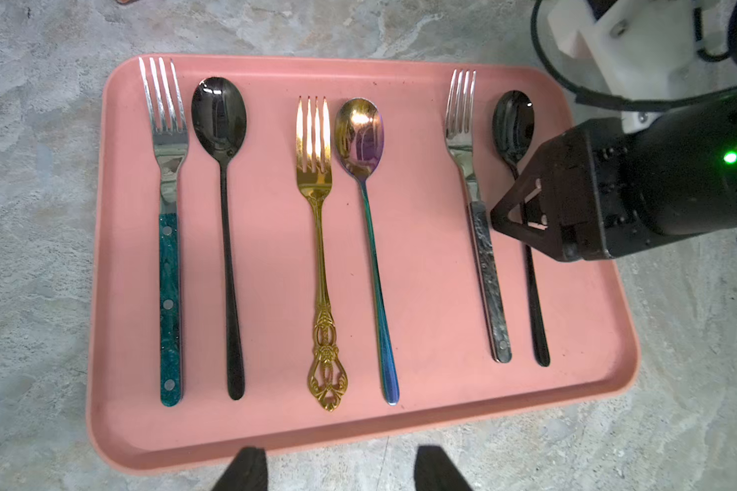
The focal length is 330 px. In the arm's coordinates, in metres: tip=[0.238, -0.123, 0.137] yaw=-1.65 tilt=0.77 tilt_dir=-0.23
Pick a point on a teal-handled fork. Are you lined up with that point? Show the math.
Teal-handled fork: at (169, 279)
Spot straight below the gripper: (313, 412)
Gap right in the image ~ -0.096 m
Gap up in the image ~ 0.077 m
Image right, in the arm's axes = (cos(yaw), sin(yaw)) = (cos(-1.65), sin(-1.65)) = (-0.079, -0.997)
Image up, in the arm's axes = (-sin(yaw), cos(yaw)) = (0.997, -0.079)
Move = gap right * image right + gap up * image up = -0.096 * (-0.079, -0.997) + 0.077 * (0.997, -0.079) = (0.084, 0.090) m
New position = tip + move = (0.238, -0.123) + (0.084, 0.090) = (0.322, -0.033) m
Distance to move = sqrt(0.084**2 + 0.090**2) = 0.123 m
Lined up (within 0.02 m)? 0.123 >= 0.02, so no
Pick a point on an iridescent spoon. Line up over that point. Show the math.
Iridescent spoon: at (373, 258)
Spot straight below the gripper: (313, 412)
Gap right in the image ~ 0.040 m
Gap up in the image ~ 0.098 m
Image right, in the arm's axes = (cos(yaw), sin(yaw)) = (cos(-1.65), sin(-1.65)) = (-0.079, -0.997)
Image up, in the arm's axes = (-sin(yaw), cos(yaw)) = (0.997, -0.079)
Move = gap right * image right + gap up * image up = 0.040 * (-0.079, -0.997) + 0.098 * (0.997, -0.079) = (0.095, -0.048) m
New position = tip + move = (0.238, -0.123) + (0.095, -0.048) = (0.333, -0.171) m
Distance to move = sqrt(0.095**2 + (-0.048)**2) = 0.106 m
Lined up before the move (within 0.02 m)? 0.106 >= 0.02, so no
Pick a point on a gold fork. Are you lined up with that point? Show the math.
Gold fork: at (320, 258)
Spot straight below the gripper: (313, 412)
Gap right in the image ~ 0.001 m
Gap up in the image ~ 0.096 m
Image right, in the arm's axes = (cos(yaw), sin(yaw)) = (cos(-1.65), sin(-1.65)) = (-0.079, -0.997)
Image up, in the arm's axes = (-sin(yaw), cos(yaw)) = (0.997, -0.079)
Move = gap right * image right + gap up * image up = 0.001 * (-0.079, -0.997) + 0.096 * (0.997, -0.079) = (0.096, -0.009) m
New position = tip + move = (0.238, -0.123) + (0.096, -0.009) = (0.334, -0.132) m
Distance to move = sqrt(0.096**2 + (-0.009)**2) = 0.096 m
Lined up (within 0.02 m)? 0.096 >= 0.02, so no
